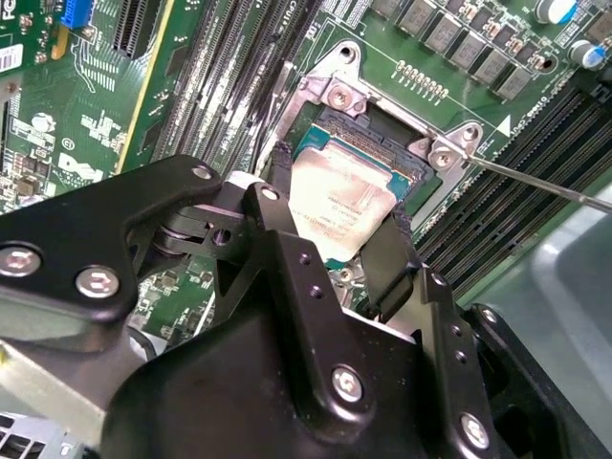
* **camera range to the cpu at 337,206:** 14.8 cm.
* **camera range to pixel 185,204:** 9.4 cm.
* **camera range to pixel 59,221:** 6.8 cm.
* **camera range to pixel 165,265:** 10.0 cm.
